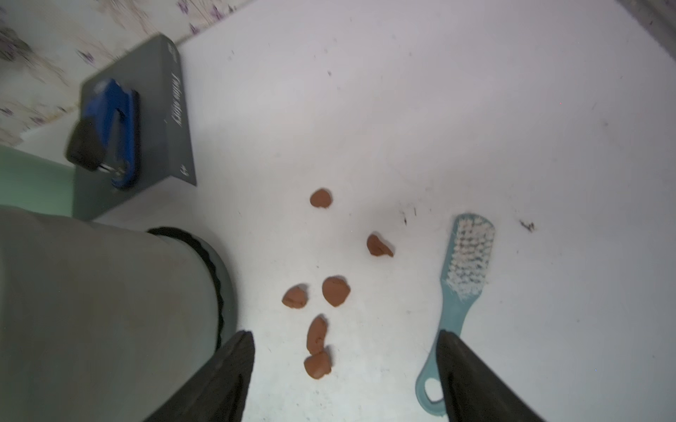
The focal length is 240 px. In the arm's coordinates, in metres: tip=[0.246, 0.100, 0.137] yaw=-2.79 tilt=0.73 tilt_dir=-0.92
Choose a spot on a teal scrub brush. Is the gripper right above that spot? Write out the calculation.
Teal scrub brush: at (468, 263)
Where the gripper would land: (376, 301)
Gap right in the image ≈ 0.083 m
Gap up in the image ≈ 0.034 m
Image right, in the arm's axes = (cos(yaw), sin(yaw)) = (cos(-2.79), sin(-2.79)) = (-0.939, -0.344)
Image up, in the arm's axes = (-sin(yaw), cos(yaw)) = (0.344, -0.939)
Move = gap right · image right + gap up · image up = 0.083 · (-0.939, -0.344) + 0.034 · (0.344, -0.939) = (-0.066, -0.060) m
Target = tip + move = (0.246, 0.100) + (-0.066, -0.060) = (0.180, 0.040) m
Length of the move = √((-0.066)² + (-0.060)²) = 0.089 m
Lined up (within 0.02 m)? 0.089 ≥ 0.02, so no
